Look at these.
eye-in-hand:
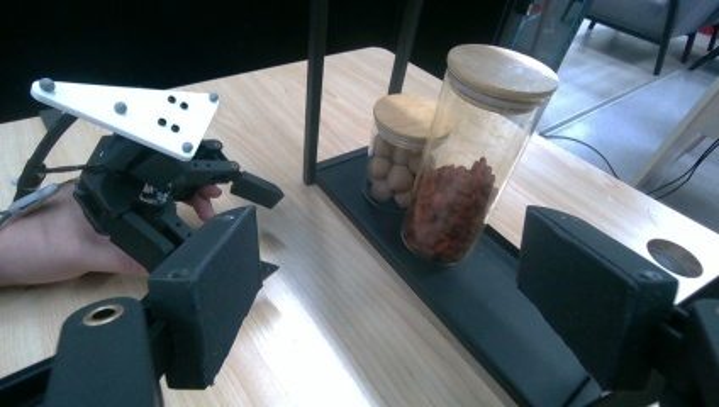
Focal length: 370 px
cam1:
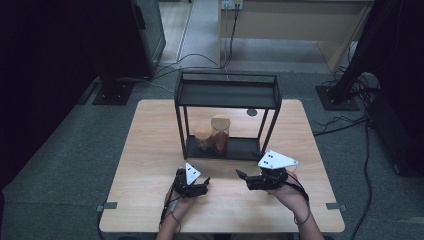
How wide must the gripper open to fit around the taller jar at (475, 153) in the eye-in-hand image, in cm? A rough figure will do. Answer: 6cm
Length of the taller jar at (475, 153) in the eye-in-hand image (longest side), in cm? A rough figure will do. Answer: 16cm
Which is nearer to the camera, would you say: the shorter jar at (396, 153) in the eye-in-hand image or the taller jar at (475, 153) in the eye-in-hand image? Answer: The taller jar
